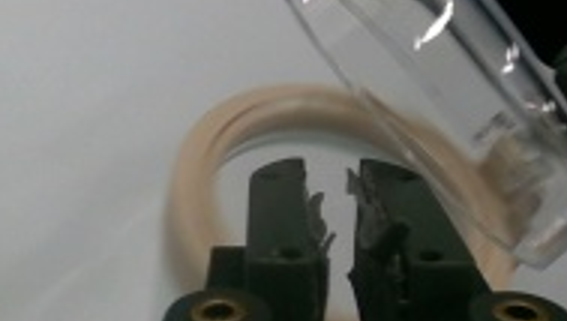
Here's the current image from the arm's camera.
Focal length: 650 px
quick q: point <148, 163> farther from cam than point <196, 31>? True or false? False
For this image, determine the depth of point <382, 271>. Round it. 9 centimeters
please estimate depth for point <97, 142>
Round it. 27 centimeters
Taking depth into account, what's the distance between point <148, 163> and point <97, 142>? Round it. 2 centimeters
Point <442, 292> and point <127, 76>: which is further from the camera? Point <127, 76>
